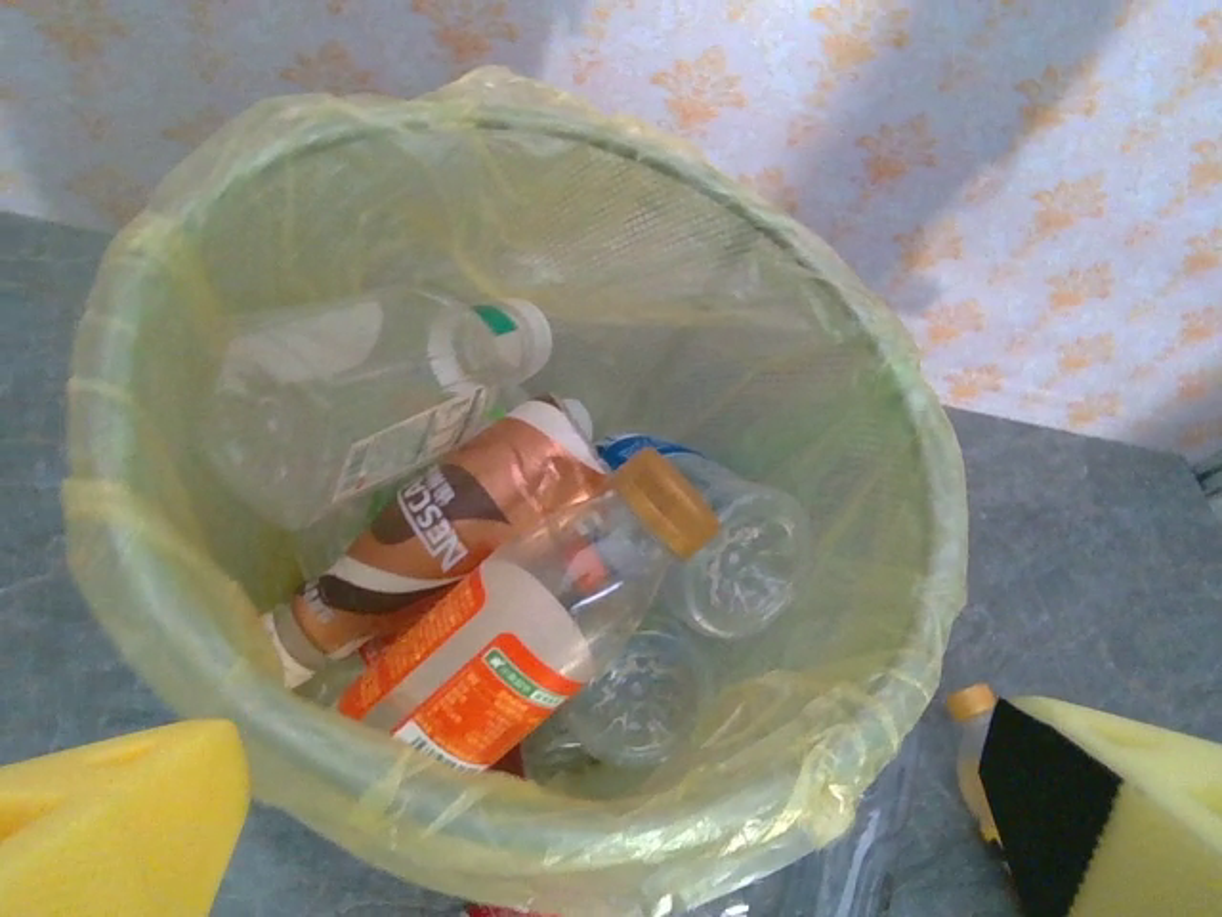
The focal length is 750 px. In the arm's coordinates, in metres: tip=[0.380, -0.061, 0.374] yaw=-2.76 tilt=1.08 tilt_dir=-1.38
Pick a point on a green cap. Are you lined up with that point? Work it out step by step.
Green cap: pixel (499, 319)
Where the gripper would land if it went straight down: (485, 829)
Offset right in the image ≈ 0.001 m
Offset up in the image ≈ 0.214 m
Image right, in the arm's axes = (cos(yaw), sin(yaw)) = (cos(-2.76), sin(-2.76)) = (-0.928, -0.372)
Image up, in the arm's axes = (-sin(yaw), cos(yaw)) = (0.372, -0.928)
Move = offset right × image right + offset up × image up = 0.001 × (-0.928, -0.372) + 0.214 × (0.372, -0.928) = (0.079, -0.199) m
Goal = tip + move = (0.380, -0.061) + (0.079, -0.199) = (0.459, -0.260) m
Length of the move = √(0.079² + (-0.199)²) = 0.214 m
Lined up (within 0.02 m)? 0.214 ≥ 0.02, so no
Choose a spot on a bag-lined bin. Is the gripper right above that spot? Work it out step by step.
Bag-lined bin: pixel (105, 402)
Where the gripper would land if it went straight down: (485, 829)
Offset right in the image ≈ -0.101 m
Offset up in the image ≈ 0.089 m
Image right, in the arm's axes = (cos(yaw), sin(yaw)) = (cos(-2.76), sin(-2.76)) = (-0.928, -0.372)
Image up, in the arm's axes = (-sin(yaw), cos(yaw)) = (0.372, -0.928)
Move = offset right × image right + offset up × image up = -0.101 × (-0.928, -0.372) + 0.089 × (0.372, -0.928) = (0.127, -0.045) m
Goal = tip + move = (0.380, -0.061) + (0.127, -0.045) = (0.507, -0.106) m
Length of the move = √(0.127² + (-0.045)²) = 0.135 m
Lined up (within 0.02 m)? 0.135 ≥ 0.02, so no
